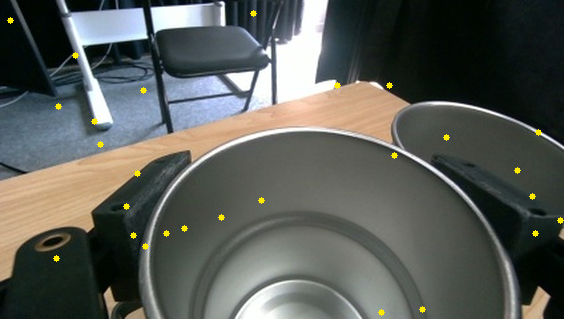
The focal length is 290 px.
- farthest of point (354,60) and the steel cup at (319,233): point (354,60)
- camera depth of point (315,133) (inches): 3.2
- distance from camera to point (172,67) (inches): 36.5
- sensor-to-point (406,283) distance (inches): 3.2
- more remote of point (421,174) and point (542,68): point (542,68)
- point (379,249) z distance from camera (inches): 3.4
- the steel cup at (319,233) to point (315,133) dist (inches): 1.3
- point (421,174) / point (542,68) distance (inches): 43.7
